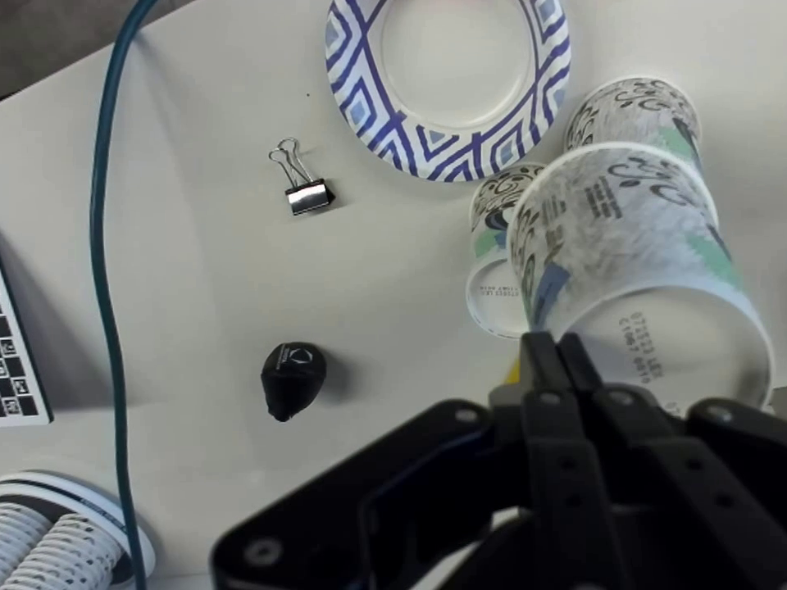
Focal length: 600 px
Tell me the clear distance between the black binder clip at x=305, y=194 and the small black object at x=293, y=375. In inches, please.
5.3

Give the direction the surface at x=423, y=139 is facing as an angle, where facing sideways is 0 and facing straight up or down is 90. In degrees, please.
27

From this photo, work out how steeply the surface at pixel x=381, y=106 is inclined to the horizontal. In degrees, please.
63

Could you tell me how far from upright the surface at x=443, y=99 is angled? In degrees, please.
89

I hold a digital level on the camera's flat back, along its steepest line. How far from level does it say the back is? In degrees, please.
36

